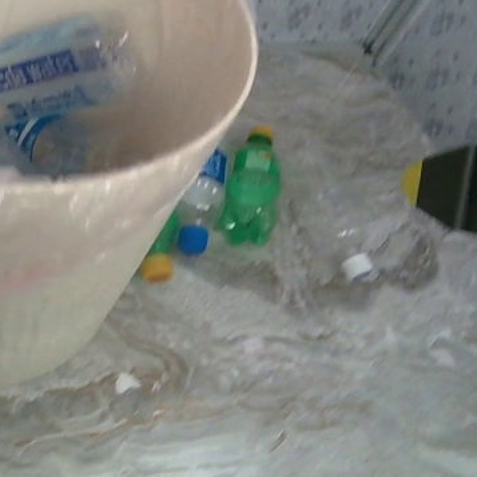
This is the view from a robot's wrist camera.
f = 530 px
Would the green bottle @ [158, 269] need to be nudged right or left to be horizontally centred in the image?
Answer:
right
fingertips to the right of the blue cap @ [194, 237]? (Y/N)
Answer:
Y
